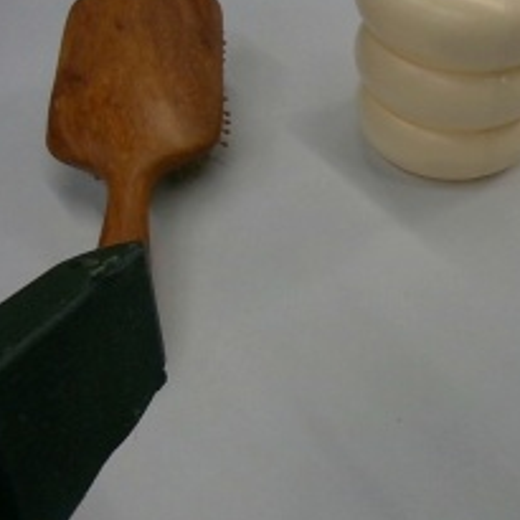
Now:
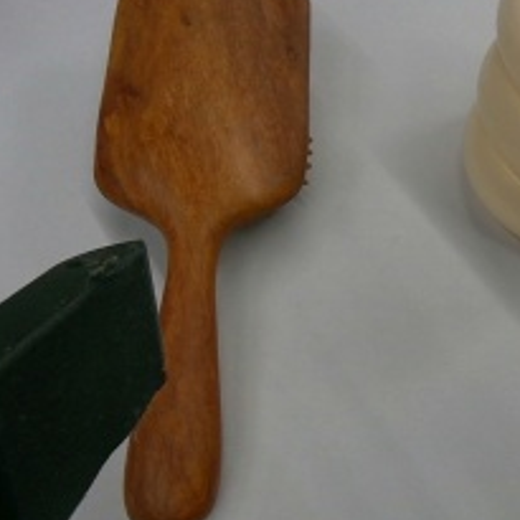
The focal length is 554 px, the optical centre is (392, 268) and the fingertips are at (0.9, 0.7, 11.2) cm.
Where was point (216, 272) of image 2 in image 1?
[149, 204]
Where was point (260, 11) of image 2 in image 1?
[179, 17]
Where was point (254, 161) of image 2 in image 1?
[177, 117]
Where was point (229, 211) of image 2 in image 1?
[157, 155]
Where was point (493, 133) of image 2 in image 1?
[373, 88]
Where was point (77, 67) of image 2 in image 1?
[29, 89]
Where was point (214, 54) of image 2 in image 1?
[142, 47]
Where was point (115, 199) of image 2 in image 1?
[63, 157]
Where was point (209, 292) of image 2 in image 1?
[142, 216]
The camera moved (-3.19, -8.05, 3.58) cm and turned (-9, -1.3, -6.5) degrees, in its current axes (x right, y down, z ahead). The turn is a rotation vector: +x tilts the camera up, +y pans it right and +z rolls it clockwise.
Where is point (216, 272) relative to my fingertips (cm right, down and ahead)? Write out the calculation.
In image 1: (149, 204)
Lens distortion: small
Without the rotation = (149, 204) rotated by (9, 1.3, 6.5) degrees = (170, 87)
Disparity in y = 87 − 272 = -185 px
Pixels from centre = 87 − 268 = -181 px
Depth = (focal length × move down − pixels from centre × move ahead) / disparity = (554 × (-8.05) − (-181) × 3.58) / (-185) = (-4459.7 − (-647.98)) / (-185) = -3811.72 / (-185) = 20.6 cm
Right of the camera = (x − centre x) × depth / focal length = (216 − 392) × 20.6 / 554 = -6.5 cm
Down from the camera = (y − centre y) × depth / focal length = (272 − 268) × 20.6 / 554 = 0.1 cm
From the fingertips = (right, down, depth) − fingertips = (-6.5, 0.1, 20.6) − (0.9, 0.7, 11.2) = (-7.4, -0.6, 9.4) cm
Is that point where the fingertips would close? no
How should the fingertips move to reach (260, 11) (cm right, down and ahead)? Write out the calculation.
In image 1: (179, 17)
Lens distortion: small
Without the rotation = (179, 17) rotated by (9, 1.3, 6.5) degrees = (211, -119)
Disparity in y = -119 − 11 = -130 px
Pixels from centre = -119 − 268 = -387 px
Depth = (focal length × move down − pixels from centre × move ahead) / disparity = (554 × (-8.05) − (-387) × 3.58) / (-130) = (-4459.7 − (-1385.46)) / (-130) = -3074.24 / (-130) = 23.6 cm
Right of the camera ≈ -5.7 cm
Down from the camera ≈ -11.1 cm
From the fingertips = (right, down, depth) − fingertips = (-5.7, -11.1, 23.6) − (0.9, 0.7, 11.2) = (-6.6, -11.8, 12.4) cm
Is that point where the fingertips would close? no
